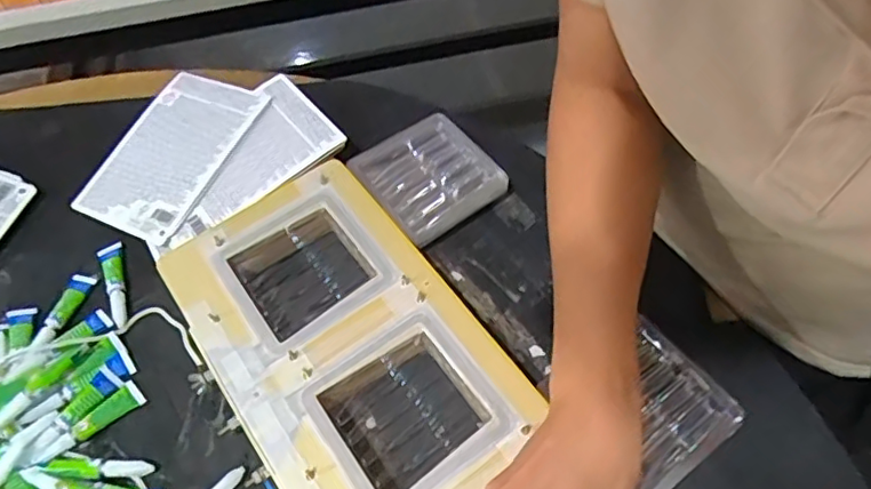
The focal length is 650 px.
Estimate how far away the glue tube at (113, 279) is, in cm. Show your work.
Edge pixels: (112, 244), (118, 328)
Actual span ≈ 6.8 cm
Span in the image = √((118 - 112)² + (328 - 244)²) = 84 px
Depth = focal length · actual span / span in the image = 650 · 6.8 / 84 = 52.6 cm
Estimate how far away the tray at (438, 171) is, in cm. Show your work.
Edge pixels: (381, 205), (476, 143)
Actual span ≈ 9.8 cm
Span in the image = √((476 - 381)² + (205 - 143)²) = 113 px
Depth = focal length · actual span / span in the image = 650 · 9.8 / 113 = 56.4 cm
